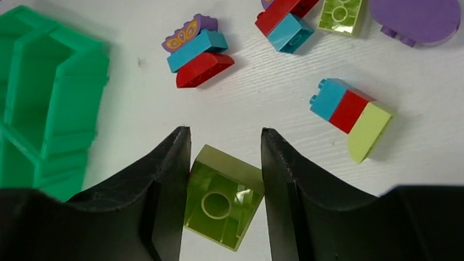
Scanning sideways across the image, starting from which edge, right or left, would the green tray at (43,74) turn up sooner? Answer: left
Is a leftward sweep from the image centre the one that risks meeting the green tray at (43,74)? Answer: yes
